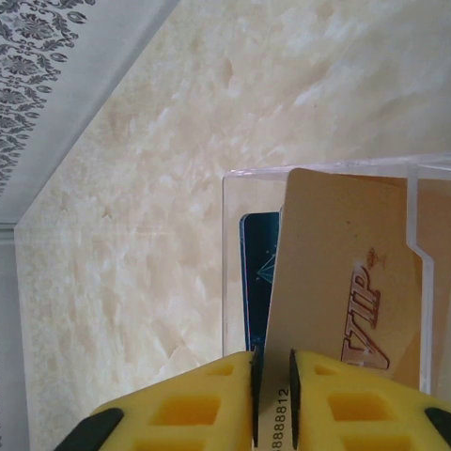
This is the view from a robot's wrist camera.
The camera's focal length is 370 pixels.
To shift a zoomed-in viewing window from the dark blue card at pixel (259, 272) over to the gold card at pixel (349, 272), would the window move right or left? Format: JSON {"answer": "right"}
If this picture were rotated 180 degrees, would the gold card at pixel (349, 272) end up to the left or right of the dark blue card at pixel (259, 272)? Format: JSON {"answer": "left"}
